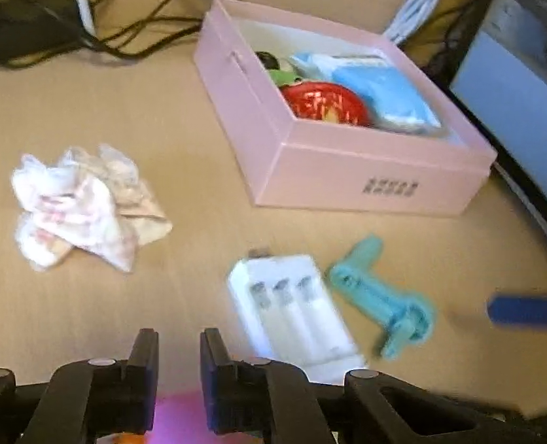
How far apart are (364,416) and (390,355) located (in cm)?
19.1

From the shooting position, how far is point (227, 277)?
0.883ft

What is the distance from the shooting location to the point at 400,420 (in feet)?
0.260

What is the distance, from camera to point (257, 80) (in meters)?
0.319

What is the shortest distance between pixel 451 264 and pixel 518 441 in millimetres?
307

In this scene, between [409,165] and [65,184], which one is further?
[409,165]

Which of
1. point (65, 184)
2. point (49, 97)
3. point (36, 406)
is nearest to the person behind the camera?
point (36, 406)

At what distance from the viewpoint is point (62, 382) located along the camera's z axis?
0.084 metres

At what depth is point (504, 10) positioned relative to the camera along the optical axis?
19.69 inches

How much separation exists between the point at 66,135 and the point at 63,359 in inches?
6.52

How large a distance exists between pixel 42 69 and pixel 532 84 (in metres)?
0.459

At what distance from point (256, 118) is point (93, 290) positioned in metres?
0.154

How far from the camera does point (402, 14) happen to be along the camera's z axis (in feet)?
1.737

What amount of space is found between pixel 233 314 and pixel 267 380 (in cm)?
15.9

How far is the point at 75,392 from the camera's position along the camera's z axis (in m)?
0.081

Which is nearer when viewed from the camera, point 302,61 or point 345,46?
point 302,61

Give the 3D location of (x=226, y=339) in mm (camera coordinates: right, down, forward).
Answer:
(-22, 58, 239)

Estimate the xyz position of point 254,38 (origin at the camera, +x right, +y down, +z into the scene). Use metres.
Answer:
(-0.013, -0.167, 0.431)

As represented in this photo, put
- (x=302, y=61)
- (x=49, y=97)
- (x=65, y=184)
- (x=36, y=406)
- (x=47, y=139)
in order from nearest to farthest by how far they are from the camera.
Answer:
(x=36, y=406) → (x=65, y=184) → (x=47, y=139) → (x=49, y=97) → (x=302, y=61)

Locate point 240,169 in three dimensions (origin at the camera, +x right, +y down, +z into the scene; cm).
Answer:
(-2.3, -3.7, 34.3)

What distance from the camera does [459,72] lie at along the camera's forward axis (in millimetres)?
519

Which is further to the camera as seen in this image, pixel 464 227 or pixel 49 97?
pixel 464 227

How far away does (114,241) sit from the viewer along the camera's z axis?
0.230 metres
